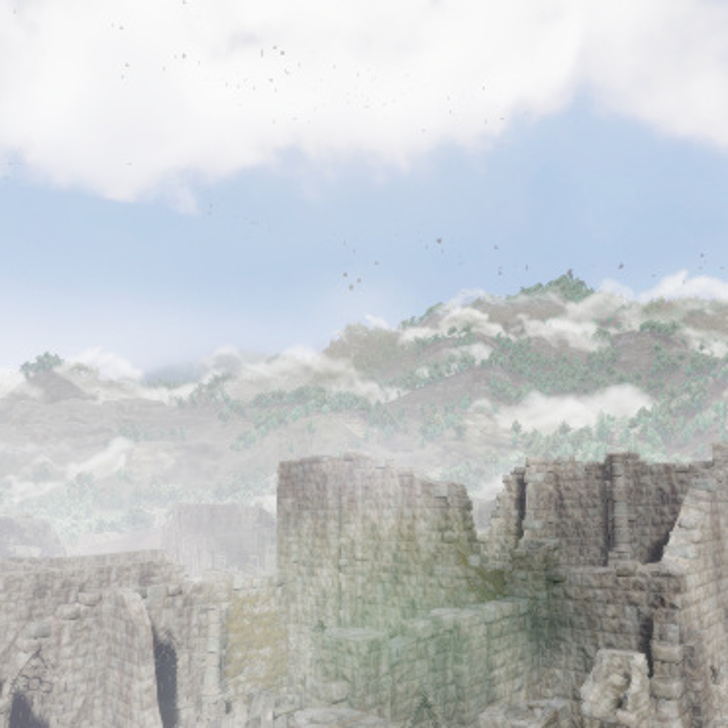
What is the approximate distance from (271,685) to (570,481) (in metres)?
18.4

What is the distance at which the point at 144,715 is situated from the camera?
2246cm

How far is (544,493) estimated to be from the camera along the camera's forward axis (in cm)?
3328

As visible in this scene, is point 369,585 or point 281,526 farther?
point 281,526

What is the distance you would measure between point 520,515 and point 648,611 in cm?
1402

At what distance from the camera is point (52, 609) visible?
2740 cm

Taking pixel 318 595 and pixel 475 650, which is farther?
pixel 318 595

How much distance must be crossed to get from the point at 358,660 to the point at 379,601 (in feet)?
43.7

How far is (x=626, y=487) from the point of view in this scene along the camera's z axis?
30.6m

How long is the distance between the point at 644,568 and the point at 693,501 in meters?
4.48

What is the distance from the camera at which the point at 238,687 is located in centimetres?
2928

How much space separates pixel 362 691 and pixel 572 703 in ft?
34.0

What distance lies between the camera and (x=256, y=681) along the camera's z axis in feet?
98.5

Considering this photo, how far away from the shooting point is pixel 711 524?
23.5 meters

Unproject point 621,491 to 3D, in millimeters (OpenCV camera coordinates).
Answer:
(12607, 6456, 30518)

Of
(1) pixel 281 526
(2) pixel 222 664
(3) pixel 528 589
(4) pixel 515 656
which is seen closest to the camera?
(4) pixel 515 656

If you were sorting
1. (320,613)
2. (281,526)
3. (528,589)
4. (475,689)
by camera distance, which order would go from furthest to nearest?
1. (281,526)
2. (320,613)
3. (528,589)
4. (475,689)

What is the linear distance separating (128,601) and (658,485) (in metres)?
24.3

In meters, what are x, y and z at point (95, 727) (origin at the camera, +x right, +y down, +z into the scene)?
(-10.48, 14.35, 24.25)

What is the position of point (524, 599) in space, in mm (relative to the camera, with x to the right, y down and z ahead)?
(5800, 8616, 22329)

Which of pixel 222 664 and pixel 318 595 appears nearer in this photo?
pixel 222 664

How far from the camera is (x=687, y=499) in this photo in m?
24.0

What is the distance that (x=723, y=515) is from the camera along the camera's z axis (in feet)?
81.5
